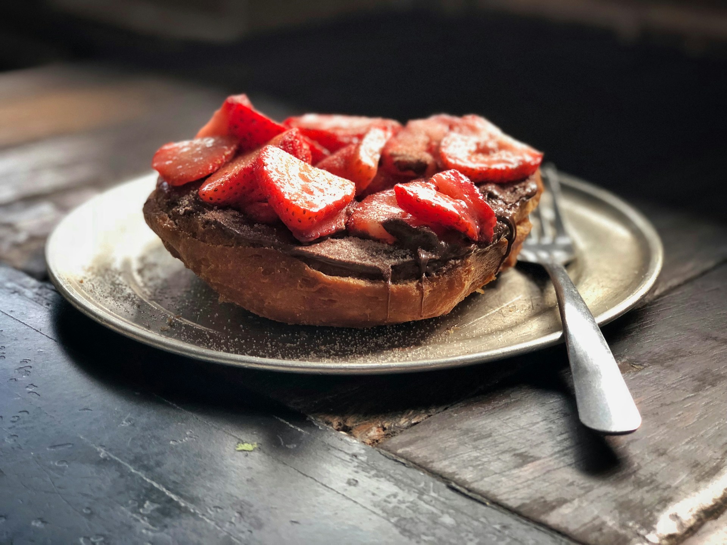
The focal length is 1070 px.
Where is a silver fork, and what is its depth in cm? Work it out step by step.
Position in the image: (579, 325)
Edge pixels: (545, 168), (614, 432)
Span in pixels = sqrt((614 - 545)**2 + (432 - 168)**2) = 273 px
True span ~ 9.1 cm
Depth = focal length * true span / span in pixels = 1070 * 9.1 / 273 = 35.7 cm
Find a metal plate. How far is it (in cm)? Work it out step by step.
Position in the image: (237, 336)
Edge pixels: (54, 283), (643, 292)
Span in pixels = sqrt((643 - 54)**2 + (292 - 283)**2) = 589 px
True span ~ 22.2 cm
Depth = focal length * true span / span in pixels = 1070 * 22.2 / 589 = 40.3 cm
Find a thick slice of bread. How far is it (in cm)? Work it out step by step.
Position in the image: (321, 289)
Edge pixels: (167, 248), (510, 266)
Span in pixels = sqrt((510 - 167)**2 + (266 - 248)**2) = 343 px
True span ~ 12.4 cm
Depth = focal length * true span / span in pixels = 1070 * 12.4 / 343 = 38.7 cm
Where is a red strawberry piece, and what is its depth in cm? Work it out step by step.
Position in the image: (338, 128)
Edge pixels: (283, 123), (400, 126)
Span in pixels = sqrt((400 - 283)**2 + (126 - 123)**2) = 117 px
True span ~ 5.0 cm
Depth = focal length * true span / span in pixels = 1070 * 5.0 / 117 = 45.7 cm
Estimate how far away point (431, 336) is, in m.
0.387
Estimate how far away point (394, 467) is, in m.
0.320
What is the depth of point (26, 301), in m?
0.403
